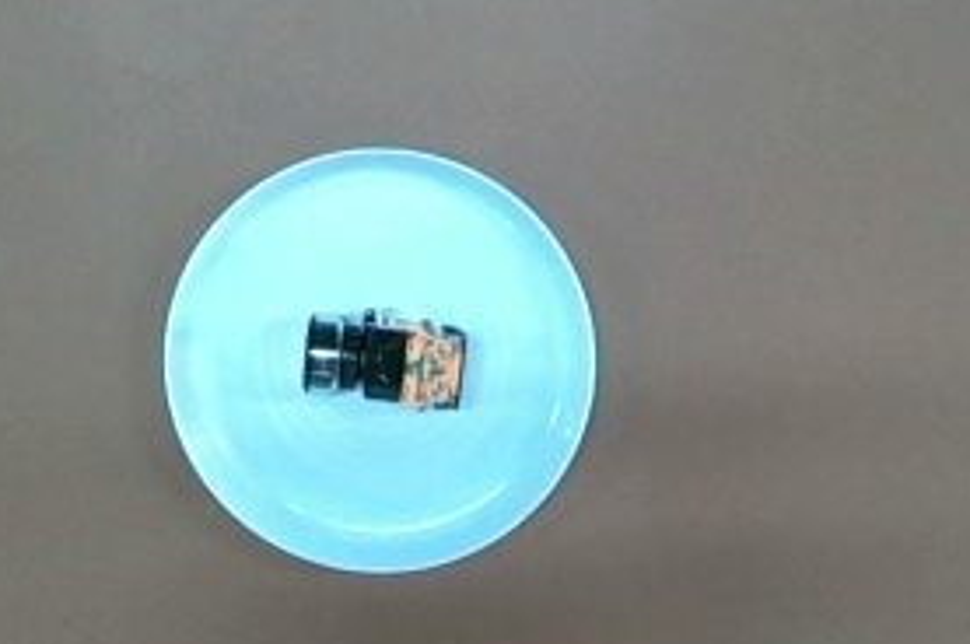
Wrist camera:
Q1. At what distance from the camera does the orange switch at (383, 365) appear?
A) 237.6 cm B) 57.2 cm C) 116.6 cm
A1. B

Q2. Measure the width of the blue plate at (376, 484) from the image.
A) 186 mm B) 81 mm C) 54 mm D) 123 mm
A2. A

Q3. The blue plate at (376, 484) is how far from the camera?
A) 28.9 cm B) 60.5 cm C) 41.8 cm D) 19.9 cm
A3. B

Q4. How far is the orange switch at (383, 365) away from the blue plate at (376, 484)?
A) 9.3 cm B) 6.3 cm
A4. B

